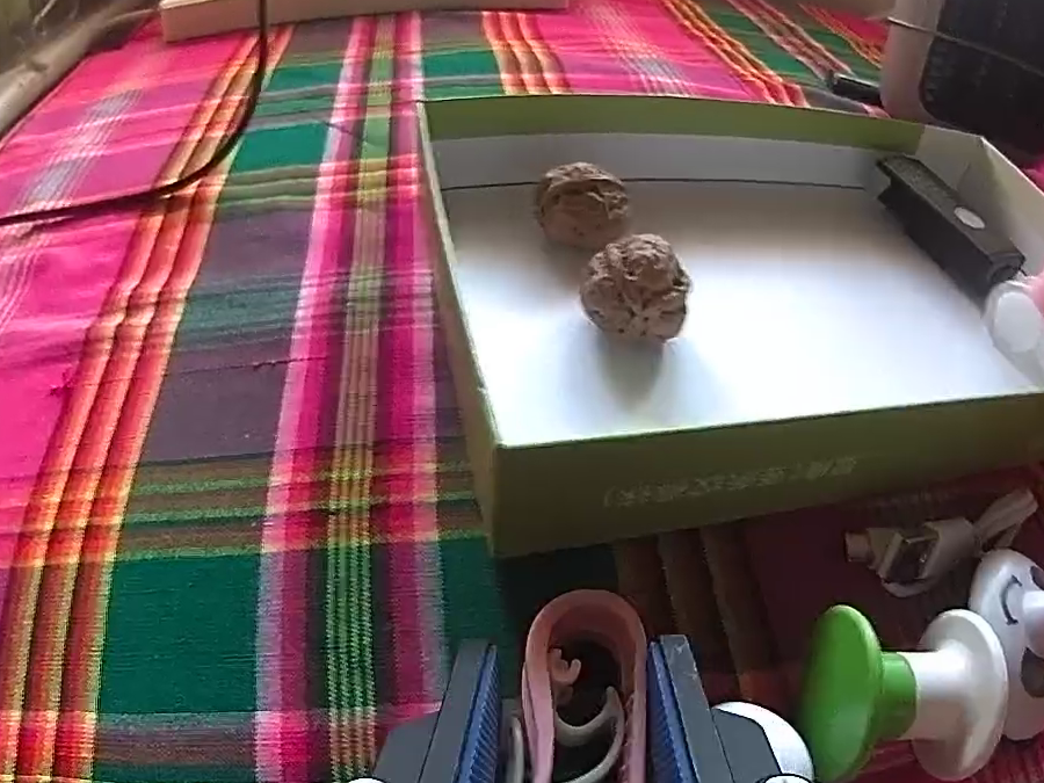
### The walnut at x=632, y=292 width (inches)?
1 inch

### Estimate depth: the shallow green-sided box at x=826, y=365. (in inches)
8 inches

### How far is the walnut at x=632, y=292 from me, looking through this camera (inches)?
7 inches

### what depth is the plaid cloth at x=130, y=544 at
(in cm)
14 centimetres

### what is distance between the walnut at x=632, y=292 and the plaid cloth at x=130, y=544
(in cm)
13 centimetres

